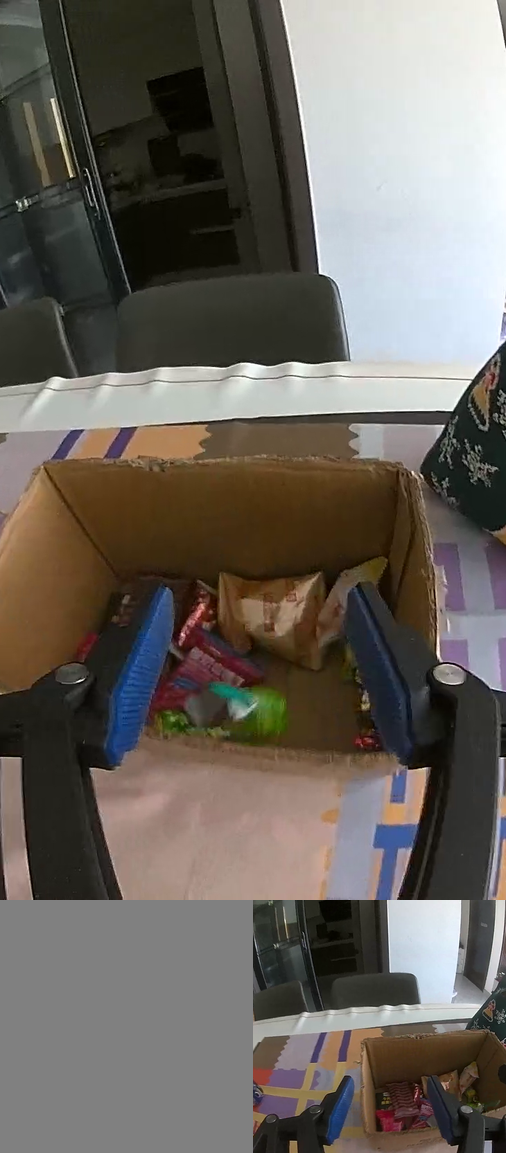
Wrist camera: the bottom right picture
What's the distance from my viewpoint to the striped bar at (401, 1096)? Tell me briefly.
Close to 286 mm.
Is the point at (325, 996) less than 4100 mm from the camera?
Yep.
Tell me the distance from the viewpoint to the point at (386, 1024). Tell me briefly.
Roughly 536 mm.
